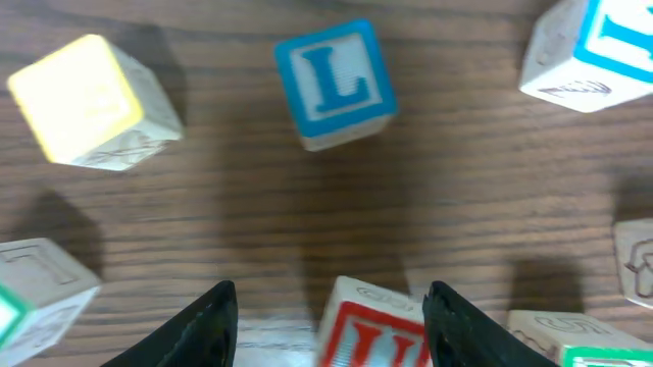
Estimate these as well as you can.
Question: Scanning the camera image from right to left, does the wooden block @ (48, 284) show up earlier than the gripper?
Answer: no

Question: If I put my fingers on the right side of the wooden block @ (48, 284), from the camera's view, are they between the wooden block @ (48, 284) and the wooden cube @ (634, 230)?
Answer: yes

Question: Turn this picture through a half turn: is the wooden cube @ (634, 230) then on the left or right of it?
Answer: left

